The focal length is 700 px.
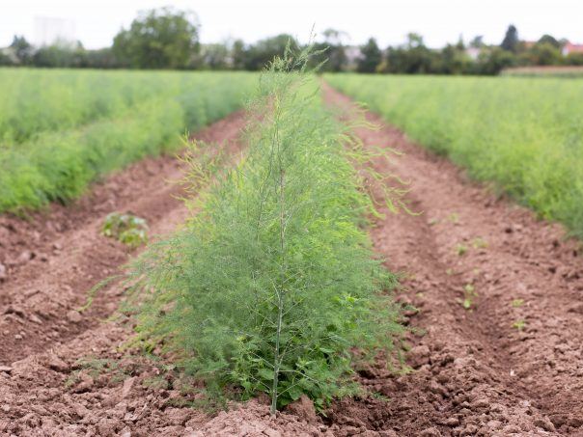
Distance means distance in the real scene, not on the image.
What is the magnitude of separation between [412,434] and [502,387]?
1029 millimetres

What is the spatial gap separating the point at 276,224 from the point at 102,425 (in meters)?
1.63

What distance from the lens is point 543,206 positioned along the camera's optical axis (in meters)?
10.1

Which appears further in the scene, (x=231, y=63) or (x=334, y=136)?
(x=231, y=63)

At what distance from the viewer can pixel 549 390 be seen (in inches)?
204

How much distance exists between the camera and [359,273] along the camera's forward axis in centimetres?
434

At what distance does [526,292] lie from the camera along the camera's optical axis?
7206 millimetres

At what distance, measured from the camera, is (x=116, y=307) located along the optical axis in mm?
6659

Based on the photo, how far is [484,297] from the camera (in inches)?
285

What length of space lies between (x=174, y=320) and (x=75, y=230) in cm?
622

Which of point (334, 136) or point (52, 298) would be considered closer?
point (334, 136)

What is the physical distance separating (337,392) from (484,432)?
3.18 ft

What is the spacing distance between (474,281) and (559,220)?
272 centimetres

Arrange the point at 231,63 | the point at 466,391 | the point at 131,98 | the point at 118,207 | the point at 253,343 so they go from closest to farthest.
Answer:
the point at 253,343 < the point at 466,391 < the point at 118,207 < the point at 131,98 < the point at 231,63

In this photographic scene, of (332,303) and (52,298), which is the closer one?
(332,303)

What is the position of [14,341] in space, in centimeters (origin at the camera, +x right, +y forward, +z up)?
(-232, 580, -104)

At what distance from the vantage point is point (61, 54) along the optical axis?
5516cm

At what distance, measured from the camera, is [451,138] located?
51.4ft

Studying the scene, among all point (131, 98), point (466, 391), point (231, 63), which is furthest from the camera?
point (231, 63)

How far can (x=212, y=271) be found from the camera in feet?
13.8

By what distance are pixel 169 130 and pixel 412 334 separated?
1203cm

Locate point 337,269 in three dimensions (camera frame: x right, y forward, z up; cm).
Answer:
(28, 420, -31)

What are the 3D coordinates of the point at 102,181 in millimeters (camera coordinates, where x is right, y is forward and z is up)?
(-3470, 12730, 675)
